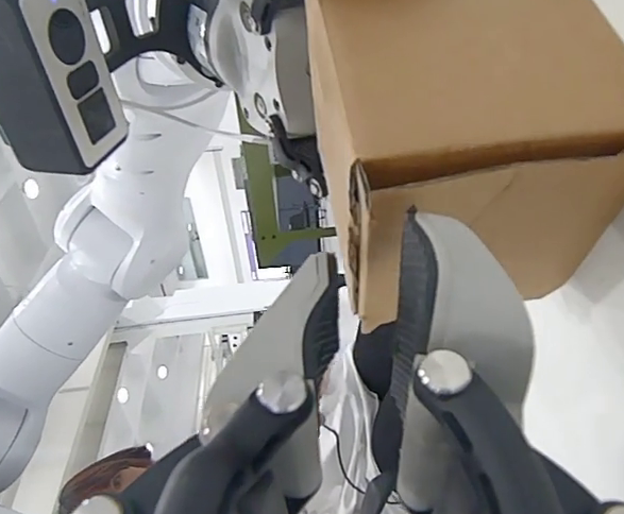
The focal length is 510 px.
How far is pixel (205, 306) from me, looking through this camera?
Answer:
Approximately 593.6 cm.
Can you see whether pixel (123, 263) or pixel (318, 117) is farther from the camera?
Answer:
Looks like pixel (123, 263).
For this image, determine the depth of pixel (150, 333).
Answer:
Pixel (150, 333) sits about 588.7 cm away.
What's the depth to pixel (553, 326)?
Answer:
18.8 cm, roughly.
